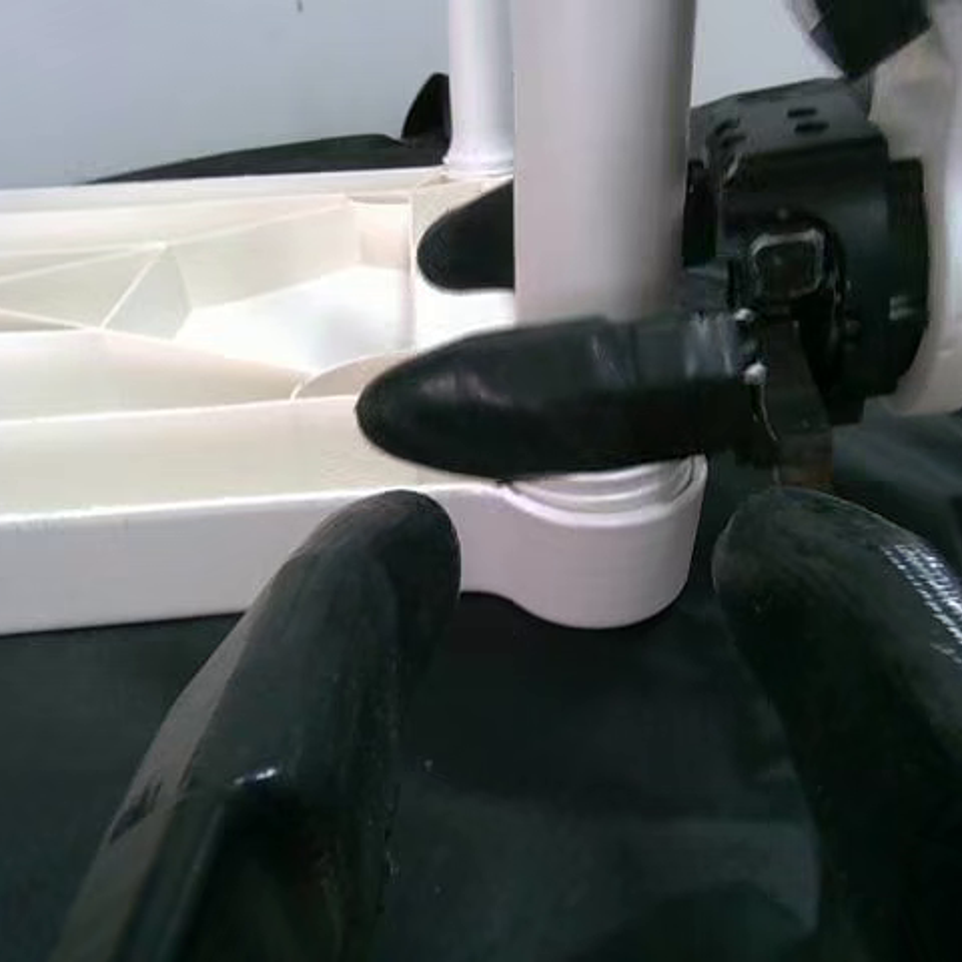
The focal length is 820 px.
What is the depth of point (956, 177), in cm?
12.3
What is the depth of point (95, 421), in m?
0.162
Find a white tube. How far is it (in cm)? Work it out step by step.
Location: (604, 65)
Opposite edges: (516, 161), (684, 161)
Span in the image = 684 - 516 = 168 px
Real span: about 2.8 cm
Distance from the camera = focal length * real span / span in the image = 820 * 2.8 / 168 = 13.7 cm
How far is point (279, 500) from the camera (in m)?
0.173
